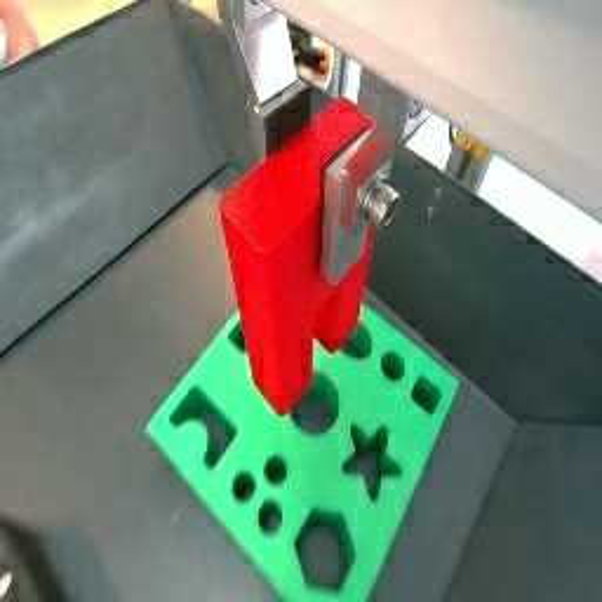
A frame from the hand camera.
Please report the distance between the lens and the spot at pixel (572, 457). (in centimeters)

34.8 cm

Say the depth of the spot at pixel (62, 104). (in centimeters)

47.0 cm

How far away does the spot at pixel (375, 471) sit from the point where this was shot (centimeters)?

38.5 cm

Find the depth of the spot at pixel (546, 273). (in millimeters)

341 mm

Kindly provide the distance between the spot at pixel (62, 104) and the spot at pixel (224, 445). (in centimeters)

38.8 cm

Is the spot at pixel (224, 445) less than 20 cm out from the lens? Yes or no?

No

